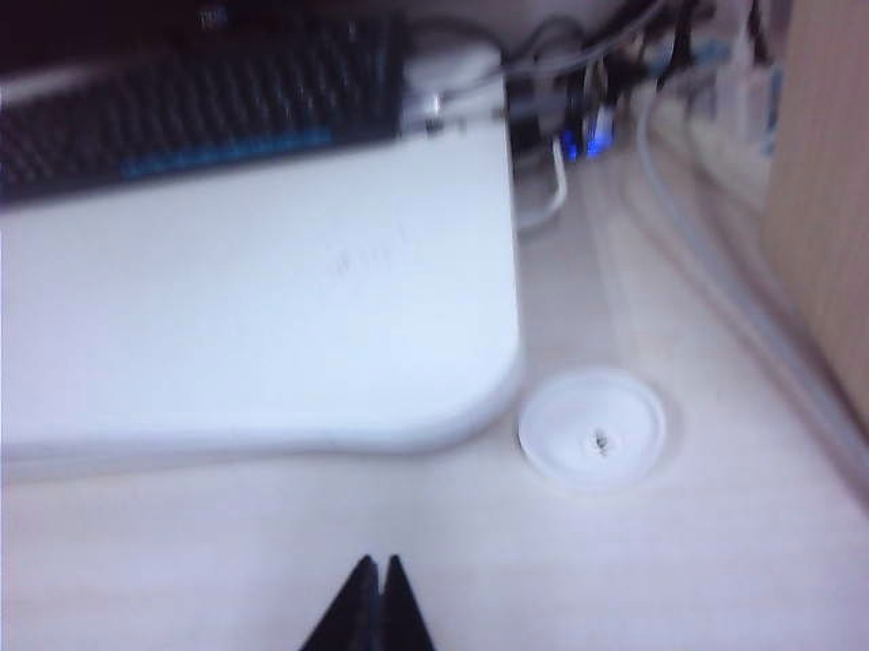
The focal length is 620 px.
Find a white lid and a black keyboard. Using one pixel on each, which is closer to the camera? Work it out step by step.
White lid: at (592, 426), depth ≈ 30.7 cm
Black keyboard: at (236, 98), depth ≈ 50.8 cm
Depths: 30.7 < 50.8
Closer: white lid
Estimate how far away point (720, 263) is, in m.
0.374
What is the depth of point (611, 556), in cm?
26.0
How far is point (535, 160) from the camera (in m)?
0.486
